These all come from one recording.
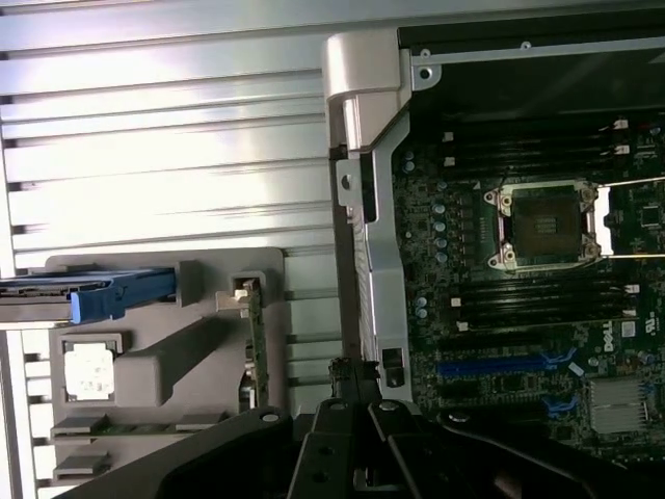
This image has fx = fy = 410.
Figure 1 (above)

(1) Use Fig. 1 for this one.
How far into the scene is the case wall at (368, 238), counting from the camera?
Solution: 0.217 m
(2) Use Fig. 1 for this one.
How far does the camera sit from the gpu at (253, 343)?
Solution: 0.290 m
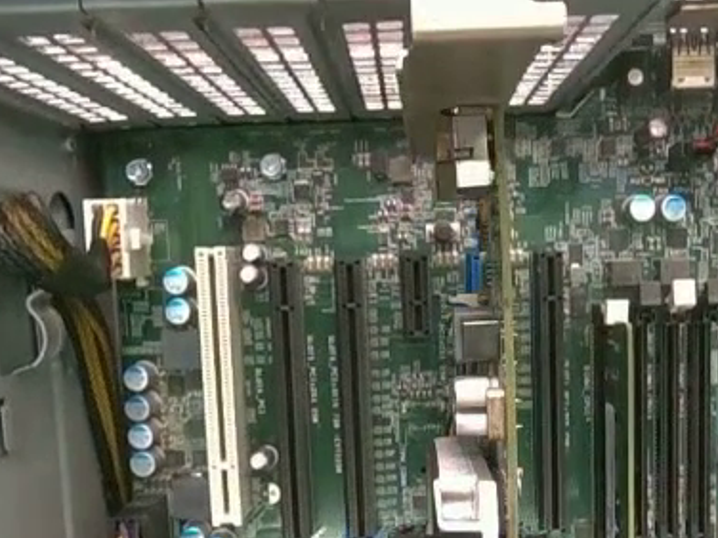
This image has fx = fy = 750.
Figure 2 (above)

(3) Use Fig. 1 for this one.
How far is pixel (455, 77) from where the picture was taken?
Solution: 0.223 m
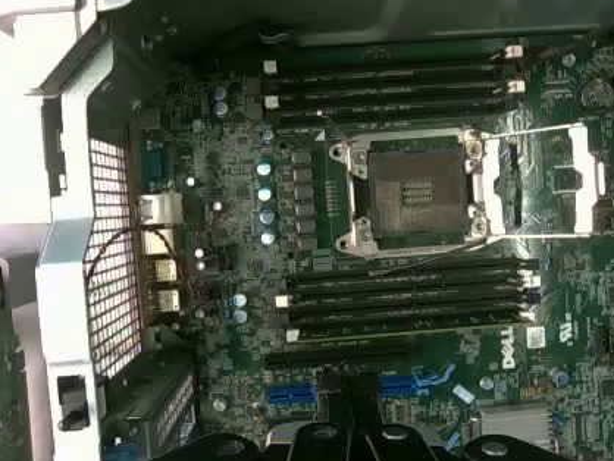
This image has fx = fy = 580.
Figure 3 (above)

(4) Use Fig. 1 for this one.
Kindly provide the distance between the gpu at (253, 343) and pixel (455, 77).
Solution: 0.213 m
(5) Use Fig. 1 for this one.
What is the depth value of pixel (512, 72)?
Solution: 0.228 m
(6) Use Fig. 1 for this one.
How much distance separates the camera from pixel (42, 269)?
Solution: 0.376 m
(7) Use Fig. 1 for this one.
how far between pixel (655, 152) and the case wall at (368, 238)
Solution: 0.298 m
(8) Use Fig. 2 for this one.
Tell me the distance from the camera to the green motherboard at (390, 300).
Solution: 0.239 m
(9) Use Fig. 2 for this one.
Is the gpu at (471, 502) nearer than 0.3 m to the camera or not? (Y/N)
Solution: Y
